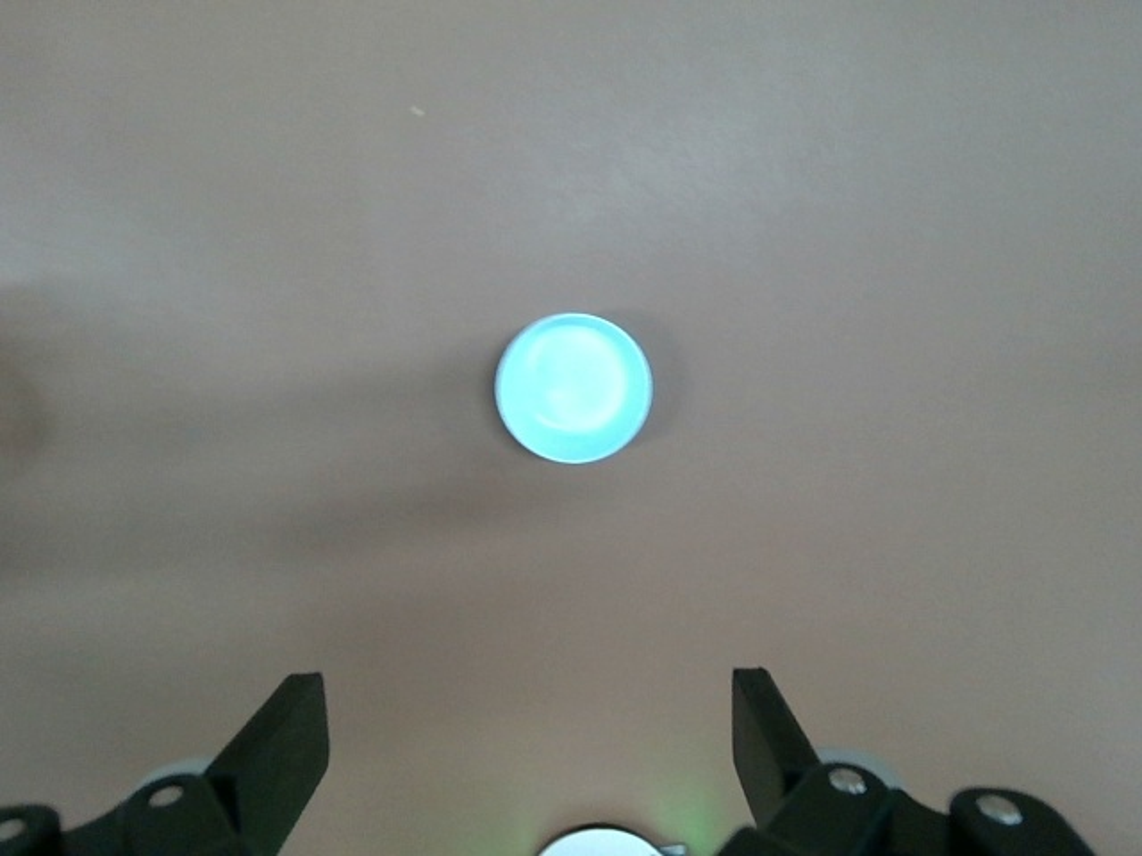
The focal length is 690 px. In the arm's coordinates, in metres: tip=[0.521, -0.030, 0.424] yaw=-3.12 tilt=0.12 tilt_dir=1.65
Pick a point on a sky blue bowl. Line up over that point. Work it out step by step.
Sky blue bowl: pixel (573, 375)
Where the gripper would land: (553, 383)
Error right in the image: about 0.017 m
Error up in the image: about 0.007 m
Image right, in the arm's axes = (cos(yaw), sin(yaw)) = (cos(-3.12), sin(-3.12)) = (-1.000, -0.022)
Image up, in the arm's axes = (-sin(yaw), cos(yaw)) = (0.022, -1.000)
Move = error right * image right + error up * image up = 0.017 * (-1.000, -0.022) + 0.007 * (0.022, -1.000) = (-0.017, -0.007) m
Target = tip + move = (0.521, -0.030) + (-0.017, -0.007) = (0.504, -0.037) m
Length of the move = sqrt((-0.017)^2 + (-0.007)^2) = 0.018 m
Lined up before moving (within 0.02 m)? 0.018 < 0.02, so yes
